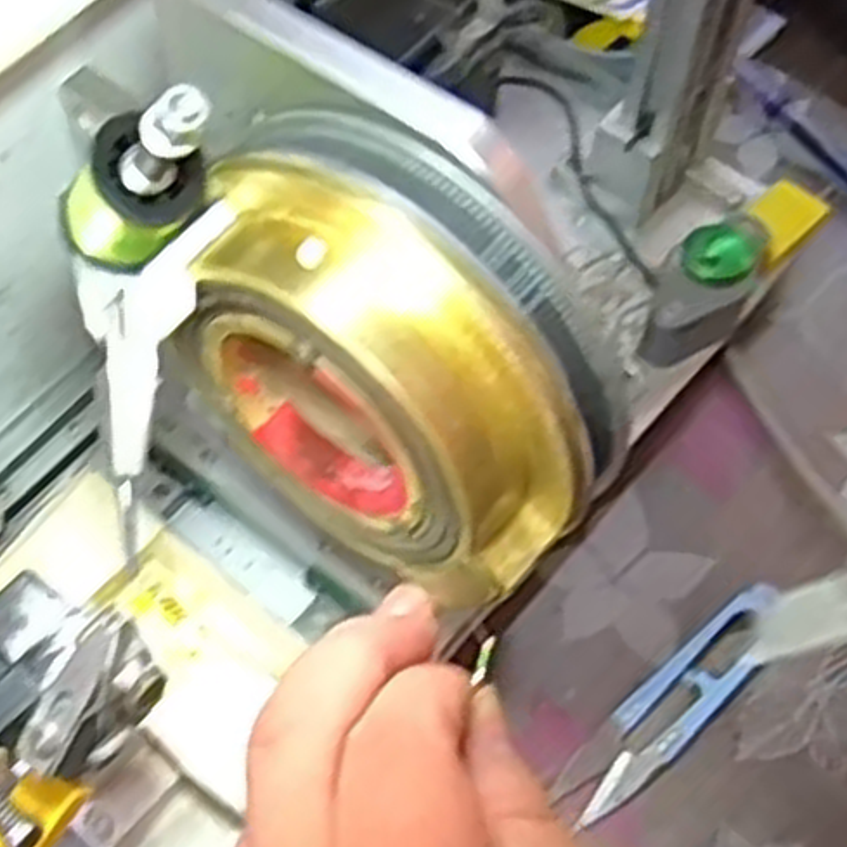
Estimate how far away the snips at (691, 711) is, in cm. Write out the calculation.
Edge pixels: (565, 798), (777, 588)
True size ≈ 9.6 cm
Apparent size = √((777 - 565)² + (798 - 588)²) = 298 px
Focal length ≈ 1250 px
Distance from the camera = focal length · true size / apparent size = 1250 · 9.6 / 298 = 40.3 cm
